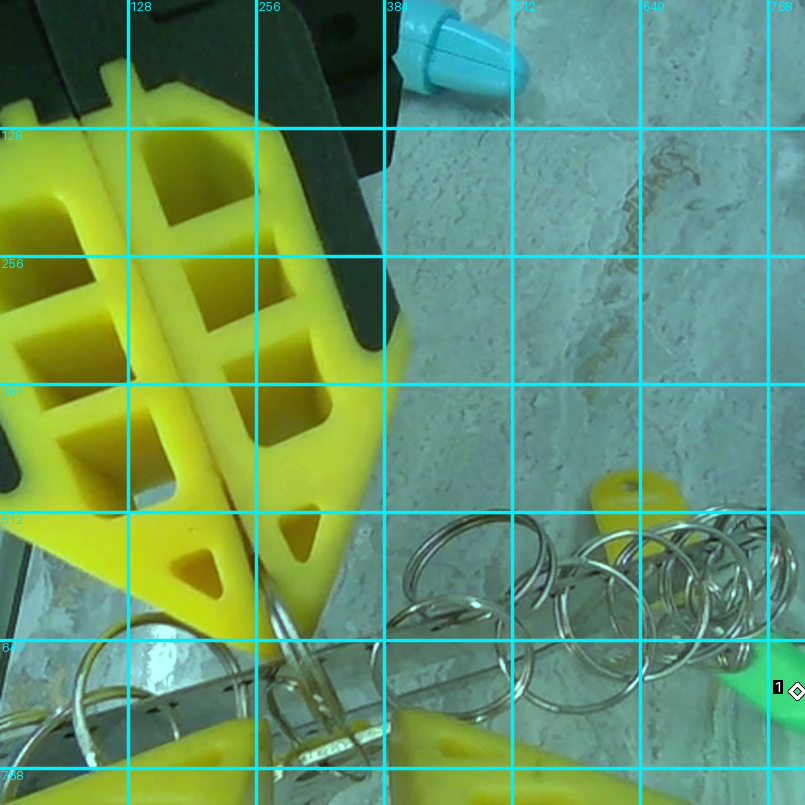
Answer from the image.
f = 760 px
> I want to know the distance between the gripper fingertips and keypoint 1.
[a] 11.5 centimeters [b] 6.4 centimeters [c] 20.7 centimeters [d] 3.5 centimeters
[a]
